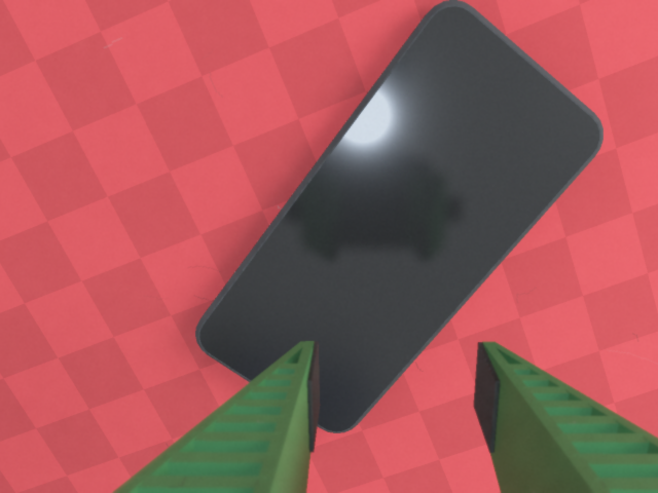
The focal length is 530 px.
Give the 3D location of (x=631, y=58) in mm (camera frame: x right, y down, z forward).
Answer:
(94, -59, 162)

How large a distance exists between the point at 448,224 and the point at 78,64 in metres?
0.127

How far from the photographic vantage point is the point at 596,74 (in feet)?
0.536

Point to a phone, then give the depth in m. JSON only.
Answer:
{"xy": [404, 213], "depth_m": 0.171}

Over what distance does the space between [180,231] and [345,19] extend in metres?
0.088

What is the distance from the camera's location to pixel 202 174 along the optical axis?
0.179m

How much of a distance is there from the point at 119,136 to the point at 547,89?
0.445 feet

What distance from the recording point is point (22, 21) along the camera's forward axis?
0.553ft

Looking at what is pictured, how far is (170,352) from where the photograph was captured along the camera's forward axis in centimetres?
19.9

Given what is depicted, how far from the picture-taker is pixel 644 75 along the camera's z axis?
0.534ft

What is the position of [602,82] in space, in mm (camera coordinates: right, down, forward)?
(86, -52, 164)

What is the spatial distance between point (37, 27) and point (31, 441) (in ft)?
0.496

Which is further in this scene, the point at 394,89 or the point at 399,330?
the point at 399,330

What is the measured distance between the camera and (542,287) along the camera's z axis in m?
0.184

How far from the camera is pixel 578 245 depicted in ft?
0.588

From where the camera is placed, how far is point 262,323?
18.4cm
